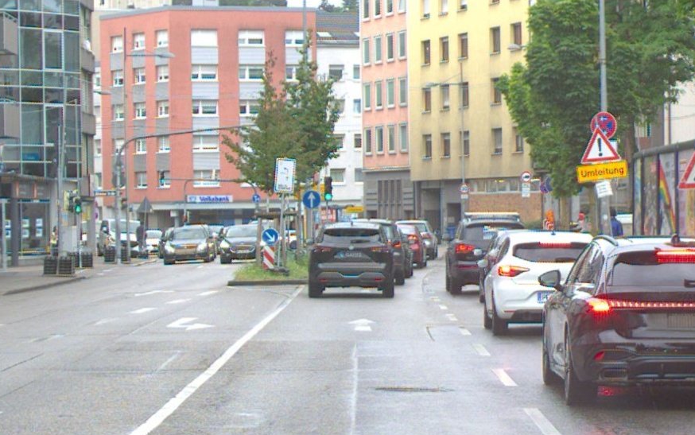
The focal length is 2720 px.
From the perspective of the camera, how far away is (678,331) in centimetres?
2168

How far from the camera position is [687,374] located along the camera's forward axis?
22.0 meters

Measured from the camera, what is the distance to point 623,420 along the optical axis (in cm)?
2216

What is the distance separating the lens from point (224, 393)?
82.9 feet

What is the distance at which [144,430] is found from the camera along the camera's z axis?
2068 centimetres

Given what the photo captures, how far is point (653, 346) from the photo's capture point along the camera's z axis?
22141mm

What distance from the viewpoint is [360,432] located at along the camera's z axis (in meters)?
20.7
